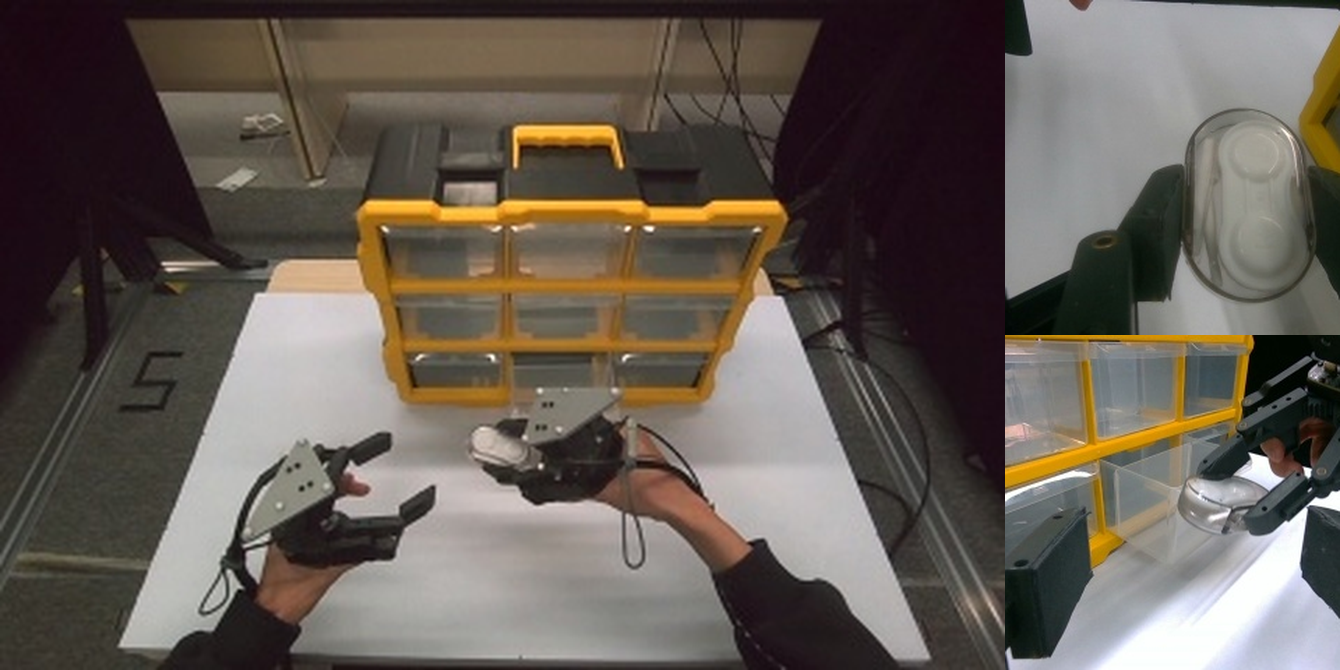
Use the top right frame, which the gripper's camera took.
In real life, the case at (1247, 203) is about 5.6 centimetres long.
The span of the case at (1247, 203) from edge to edge is 3.6 centimetres.
The case at (1247, 203) is at a depth of 8.1 centimetres.
